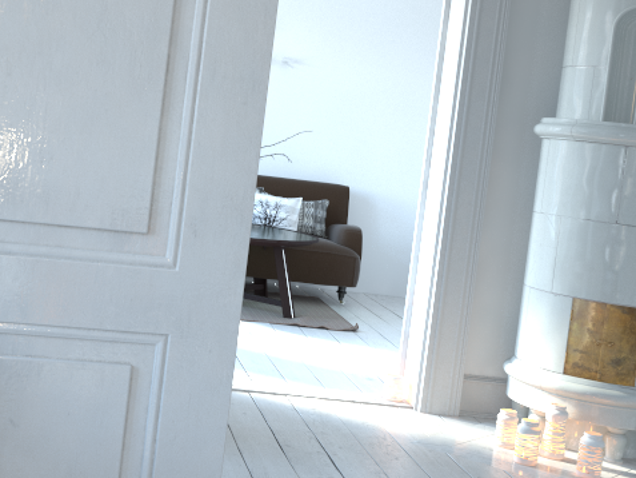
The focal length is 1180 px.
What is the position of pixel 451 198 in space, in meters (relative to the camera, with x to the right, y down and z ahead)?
(0.58, -0.18, 5.30)

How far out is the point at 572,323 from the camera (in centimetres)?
496

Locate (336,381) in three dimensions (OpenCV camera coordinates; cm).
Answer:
(8, 68, 581)

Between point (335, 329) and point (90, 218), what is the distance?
551 centimetres

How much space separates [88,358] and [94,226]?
23cm

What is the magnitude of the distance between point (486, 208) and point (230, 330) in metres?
3.46

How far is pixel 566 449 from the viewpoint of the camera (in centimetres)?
505

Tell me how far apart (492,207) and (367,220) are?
158 inches

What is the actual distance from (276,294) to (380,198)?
130 cm

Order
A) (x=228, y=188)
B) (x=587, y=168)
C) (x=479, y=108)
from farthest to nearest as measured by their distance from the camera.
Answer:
(x=479, y=108) → (x=587, y=168) → (x=228, y=188)

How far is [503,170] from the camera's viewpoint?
5.39 meters

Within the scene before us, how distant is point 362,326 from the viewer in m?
7.69

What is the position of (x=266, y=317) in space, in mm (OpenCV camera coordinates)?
(-332, 490, 7504)

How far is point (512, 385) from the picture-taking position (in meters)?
5.20

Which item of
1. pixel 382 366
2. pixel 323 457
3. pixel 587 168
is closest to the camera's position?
pixel 323 457

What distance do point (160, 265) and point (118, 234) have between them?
9 centimetres

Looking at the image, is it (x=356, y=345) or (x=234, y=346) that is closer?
(x=234, y=346)

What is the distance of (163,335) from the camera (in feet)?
6.64

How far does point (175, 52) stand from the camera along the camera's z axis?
77.8 inches

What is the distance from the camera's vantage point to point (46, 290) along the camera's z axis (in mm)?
1941

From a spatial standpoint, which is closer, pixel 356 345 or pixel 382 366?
pixel 382 366

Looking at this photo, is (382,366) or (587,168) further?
(382,366)

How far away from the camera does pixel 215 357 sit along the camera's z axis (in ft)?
6.75
